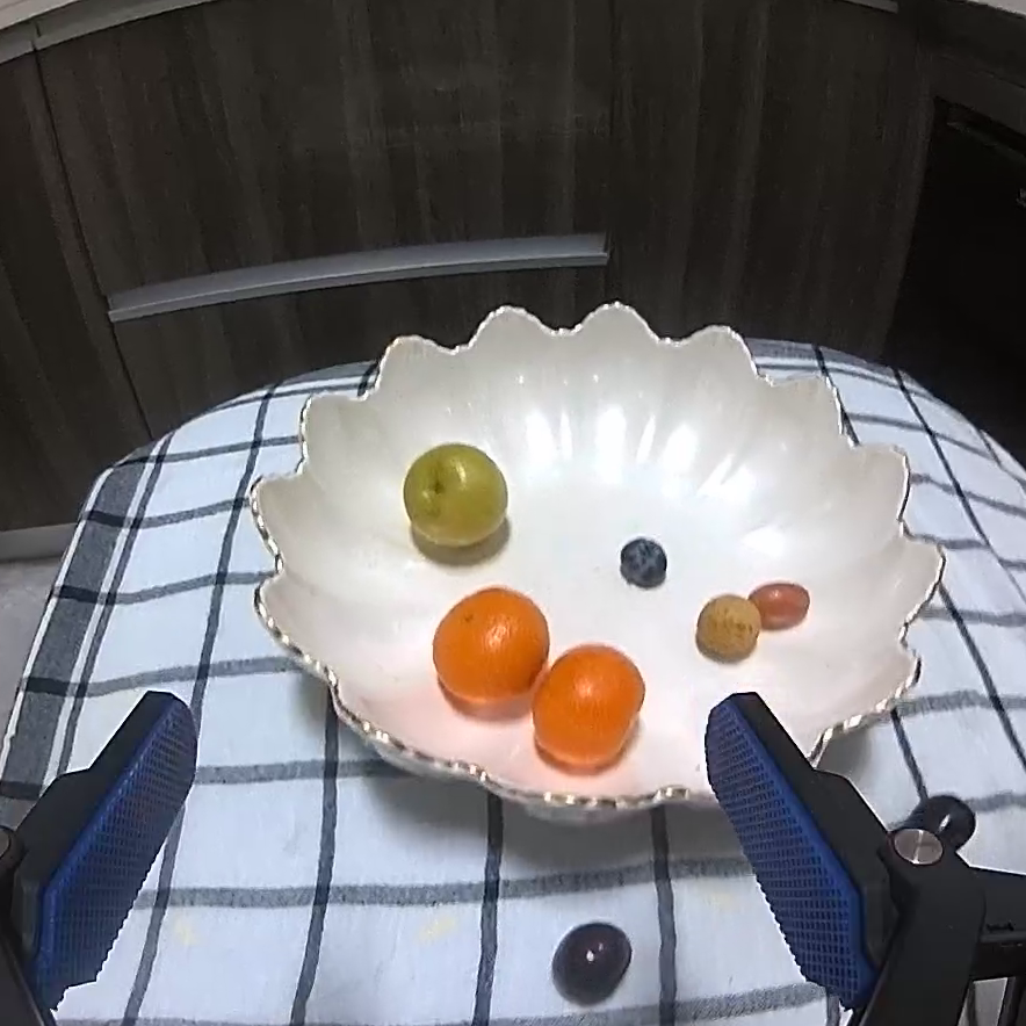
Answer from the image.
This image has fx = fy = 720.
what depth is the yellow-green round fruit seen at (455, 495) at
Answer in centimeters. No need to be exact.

It's roughly 31 centimeters from the lens.

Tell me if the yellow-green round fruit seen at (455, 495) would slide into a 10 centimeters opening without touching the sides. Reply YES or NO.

YES.

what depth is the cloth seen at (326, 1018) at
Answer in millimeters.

It's 190 millimeters away.

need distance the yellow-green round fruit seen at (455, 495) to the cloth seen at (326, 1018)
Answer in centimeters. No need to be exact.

roughly 22 centimeters

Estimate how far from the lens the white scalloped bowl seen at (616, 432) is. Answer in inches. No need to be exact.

The camera is 15 inches from the white scalloped bowl seen at (616, 432).

